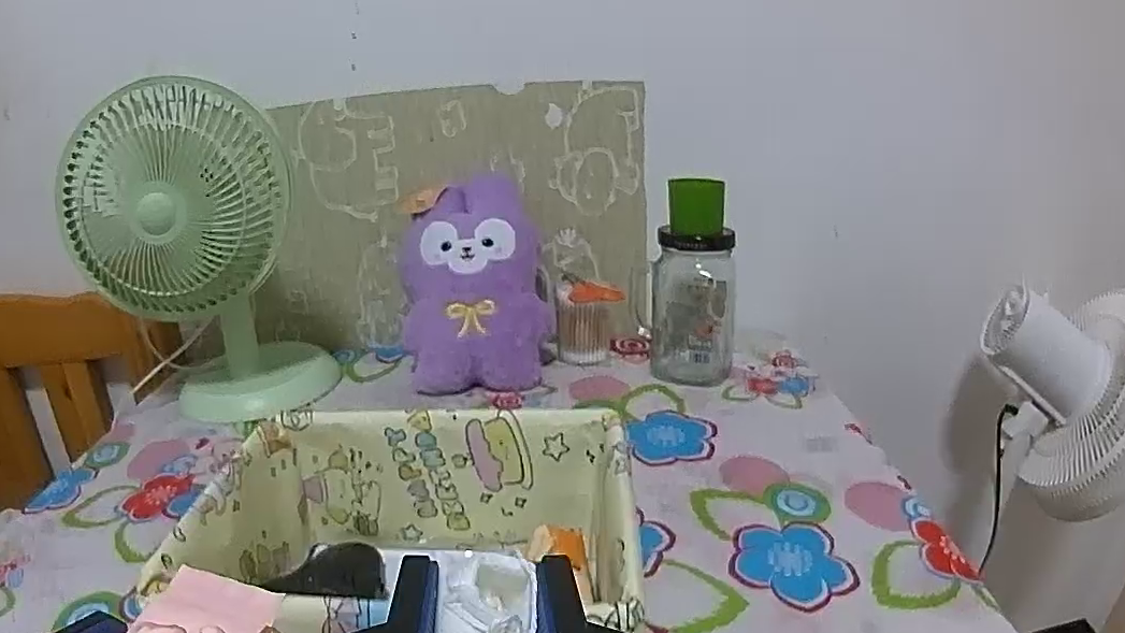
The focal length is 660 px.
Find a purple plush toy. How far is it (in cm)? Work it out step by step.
Position in the image: (478, 320)
Opposite edges: (406, 286), (534, 280)
Apparent size = sqrt((534 - 406)**2 + (286 - 280)**2) = 128 px
Physical size ~ 12.2 cm
Distance from the camera = focal length * physical size / apparent size = 660 * 12.2 / 128 = 62.9 cm
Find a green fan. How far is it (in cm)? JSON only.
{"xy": [174, 175], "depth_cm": 46.1}
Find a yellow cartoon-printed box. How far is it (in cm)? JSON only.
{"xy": [407, 480], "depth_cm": 35.9}
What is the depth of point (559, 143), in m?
0.644
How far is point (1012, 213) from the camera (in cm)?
60.9
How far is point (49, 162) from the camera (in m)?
0.665
